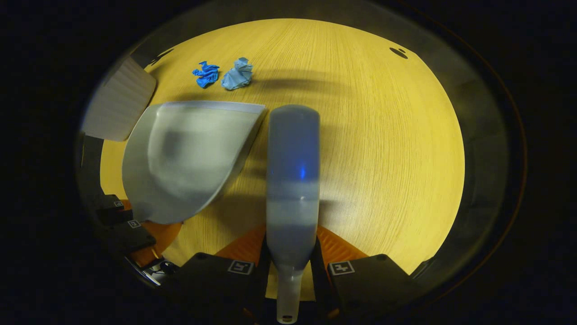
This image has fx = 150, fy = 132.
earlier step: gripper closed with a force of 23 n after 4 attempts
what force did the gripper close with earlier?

it closed with a force of 23 n.

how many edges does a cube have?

a cube has 12 edges.

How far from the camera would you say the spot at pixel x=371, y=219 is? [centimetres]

13.6

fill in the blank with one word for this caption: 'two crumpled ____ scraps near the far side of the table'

blue

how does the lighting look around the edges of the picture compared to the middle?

the edges are very dark, while the middle is much brighter.

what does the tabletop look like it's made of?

it looks like wood, or something with a wood-grain finish.

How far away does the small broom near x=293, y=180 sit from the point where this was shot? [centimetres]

8.9

